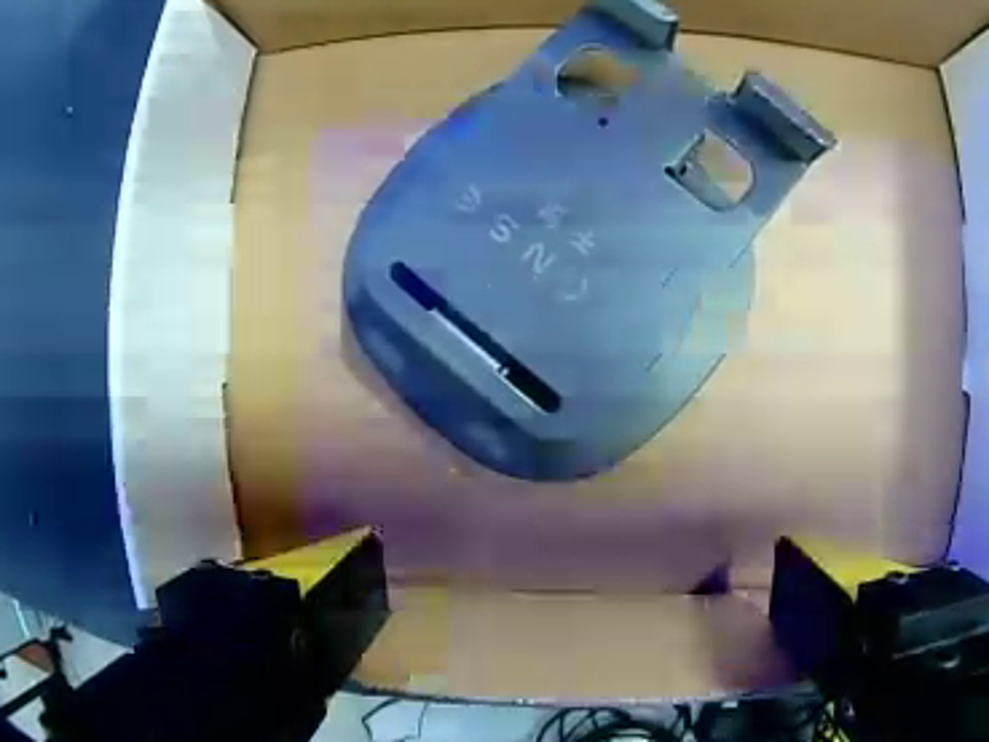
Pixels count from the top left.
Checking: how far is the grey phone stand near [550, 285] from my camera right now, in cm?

Approx. 9.9 centimeters

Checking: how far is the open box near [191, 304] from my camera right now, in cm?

Approx. 11.0 centimeters

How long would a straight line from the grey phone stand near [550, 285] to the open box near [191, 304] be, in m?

Approx. 0.086 meters

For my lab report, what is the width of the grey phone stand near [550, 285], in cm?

Approx. 6.9 centimeters

